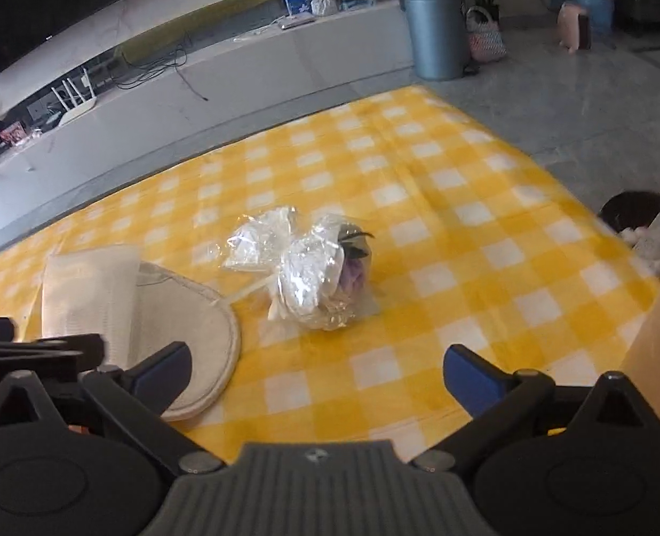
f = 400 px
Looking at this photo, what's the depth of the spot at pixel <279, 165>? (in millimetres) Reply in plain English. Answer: The range from the camera to the spot at pixel <279, 165> is 431 mm.
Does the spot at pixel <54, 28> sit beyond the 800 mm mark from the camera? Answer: Yes
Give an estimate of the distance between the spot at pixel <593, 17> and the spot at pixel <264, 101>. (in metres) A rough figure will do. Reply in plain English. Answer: Between the spot at pixel <593, 17> and the spot at pixel <264, 101>, the distance is 1.77 m.
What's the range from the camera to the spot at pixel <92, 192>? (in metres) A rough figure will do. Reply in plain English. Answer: The distance from the camera to the spot at pixel <92, 192> is 1.43 m.
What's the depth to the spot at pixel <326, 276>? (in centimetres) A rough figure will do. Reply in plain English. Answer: Relative to the camera, the spot at pixel <326, 276> sits at a depth of 24 cm.
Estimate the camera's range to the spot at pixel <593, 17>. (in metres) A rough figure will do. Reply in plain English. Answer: The spot at pixel <593, 17> has a depth from the camera of 1.43 m.
